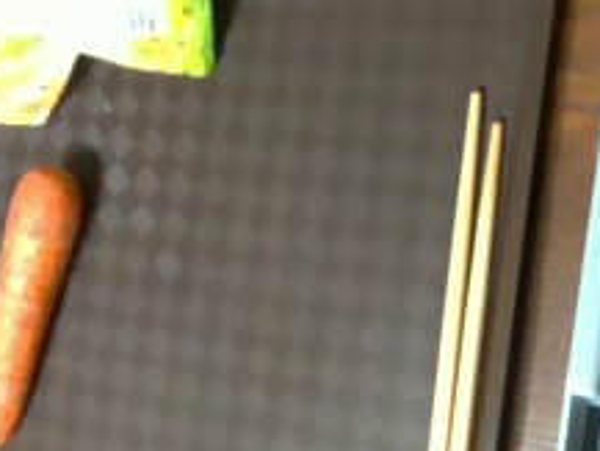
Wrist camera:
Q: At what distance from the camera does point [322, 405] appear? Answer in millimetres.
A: about 382 millimetres
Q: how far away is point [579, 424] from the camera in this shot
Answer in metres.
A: about 0.237 metres
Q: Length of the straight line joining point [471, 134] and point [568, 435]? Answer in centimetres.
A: about 15.1 centimetres
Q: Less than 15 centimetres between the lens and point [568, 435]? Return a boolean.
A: false
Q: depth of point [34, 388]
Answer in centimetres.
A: about 46.0 centimetres
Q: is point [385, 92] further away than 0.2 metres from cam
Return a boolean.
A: true
